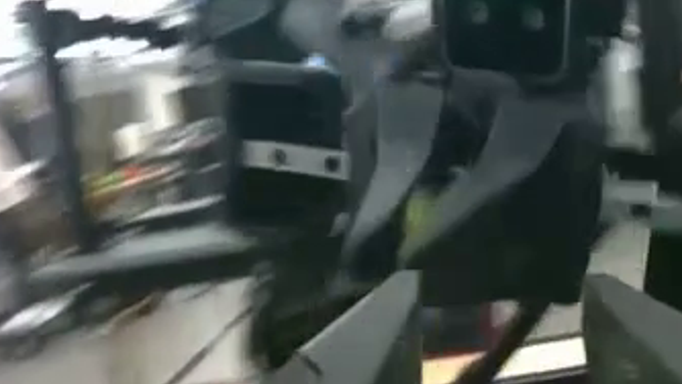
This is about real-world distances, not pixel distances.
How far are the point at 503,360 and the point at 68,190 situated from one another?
772 mm

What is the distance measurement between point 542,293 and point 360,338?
0.12 metres

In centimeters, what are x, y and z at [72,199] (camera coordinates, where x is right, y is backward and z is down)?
(-40.2, -108.3, 1.1)

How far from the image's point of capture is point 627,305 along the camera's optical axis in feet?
0.28

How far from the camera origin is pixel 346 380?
0.07 metres

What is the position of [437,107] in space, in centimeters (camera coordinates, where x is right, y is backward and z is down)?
(3.1, -20.6, -2.7)

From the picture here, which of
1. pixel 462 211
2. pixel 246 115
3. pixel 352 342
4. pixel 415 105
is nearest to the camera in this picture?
pixel 352 342

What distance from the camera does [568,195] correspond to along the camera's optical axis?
0.18m

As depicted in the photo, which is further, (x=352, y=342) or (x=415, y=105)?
(x=415, y=105)

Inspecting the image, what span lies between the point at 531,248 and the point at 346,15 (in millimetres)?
281

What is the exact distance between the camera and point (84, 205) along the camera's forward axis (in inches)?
42.79

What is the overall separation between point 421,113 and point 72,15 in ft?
3.18

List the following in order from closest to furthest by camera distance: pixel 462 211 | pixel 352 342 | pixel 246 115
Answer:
pixel 352 342 < pixel 462 211 < pixel 246 115

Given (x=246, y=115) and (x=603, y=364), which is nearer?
(x=603, y=364)

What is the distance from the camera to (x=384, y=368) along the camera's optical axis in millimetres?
73

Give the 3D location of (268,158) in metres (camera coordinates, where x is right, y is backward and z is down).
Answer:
(-0.024, -0.237, -0.012)

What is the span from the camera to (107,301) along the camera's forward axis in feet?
3.49

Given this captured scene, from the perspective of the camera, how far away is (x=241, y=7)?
1.539ft

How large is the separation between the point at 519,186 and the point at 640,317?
0.312ft

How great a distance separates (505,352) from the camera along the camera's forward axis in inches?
21.89

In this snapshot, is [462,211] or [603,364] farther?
[462,211]

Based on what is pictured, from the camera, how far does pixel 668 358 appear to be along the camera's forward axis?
0.231 feet

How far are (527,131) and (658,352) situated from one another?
0.378 ft
